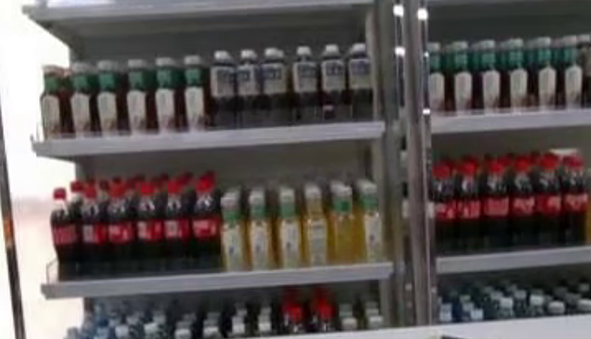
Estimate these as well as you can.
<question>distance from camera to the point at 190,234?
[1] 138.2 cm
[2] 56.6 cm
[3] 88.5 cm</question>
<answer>[1]</answer>
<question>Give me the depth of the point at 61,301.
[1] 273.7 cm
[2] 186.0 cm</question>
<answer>[2]</answer>
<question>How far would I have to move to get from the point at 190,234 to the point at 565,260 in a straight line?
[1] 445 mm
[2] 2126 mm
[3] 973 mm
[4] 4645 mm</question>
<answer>[3]</answer>
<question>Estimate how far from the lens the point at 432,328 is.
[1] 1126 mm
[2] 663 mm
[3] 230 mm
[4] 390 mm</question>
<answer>[2]</answer>
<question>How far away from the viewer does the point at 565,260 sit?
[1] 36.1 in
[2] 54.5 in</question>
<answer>[2]</answer>
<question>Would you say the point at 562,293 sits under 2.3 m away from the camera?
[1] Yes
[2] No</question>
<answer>[1]</answer>
